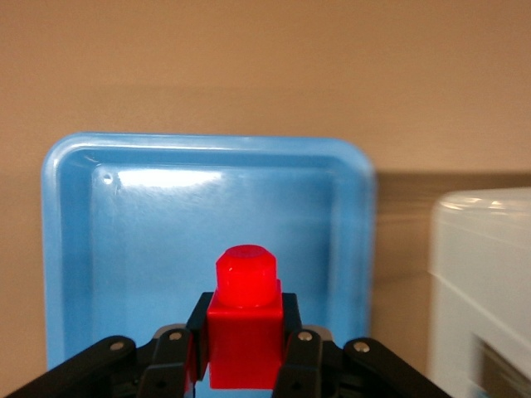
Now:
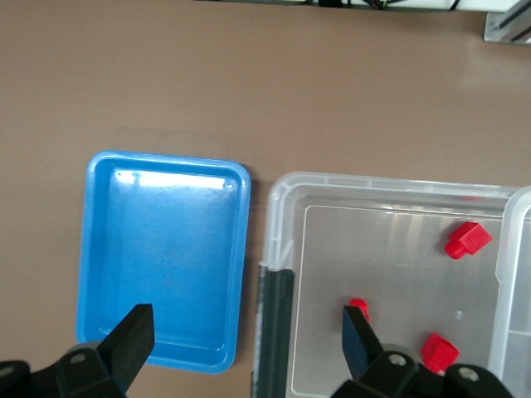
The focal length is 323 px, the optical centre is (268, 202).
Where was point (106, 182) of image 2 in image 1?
[84, 190]
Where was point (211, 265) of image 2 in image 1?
hidden
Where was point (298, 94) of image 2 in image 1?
[435, 12]
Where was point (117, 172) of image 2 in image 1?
[103, 173]
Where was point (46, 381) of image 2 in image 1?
on the gripper
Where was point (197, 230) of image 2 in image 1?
hidden
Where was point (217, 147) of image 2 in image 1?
[293, 115]
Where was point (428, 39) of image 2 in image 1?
out of view
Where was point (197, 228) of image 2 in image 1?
hidden
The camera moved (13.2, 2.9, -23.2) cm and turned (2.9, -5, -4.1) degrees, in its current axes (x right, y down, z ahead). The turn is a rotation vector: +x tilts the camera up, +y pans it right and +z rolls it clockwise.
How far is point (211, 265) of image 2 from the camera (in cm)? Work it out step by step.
Match in image 1: hidden, so can't triangulate
Depth ≈ 52.0 cm
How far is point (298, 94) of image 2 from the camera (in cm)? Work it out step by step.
Match in image 1: (435, 12)
Lens distortion: small
With the camera's turn undone = (435, 12) rotated by (-2.9, 5, 4.1) degrees = (480, 38)
Shift in x = 480 − 298 = 182 px
Pixels from centre = 480 − 268 = 212 px
Depth = (focal length × move right − pixels from centre × move ahead) / shift = (323 × 13.2 − 212 × (-23.2)) / 182 = (4263.6 − (-4918.4)) / 182 = 9182 / 182 = 50.5 cm
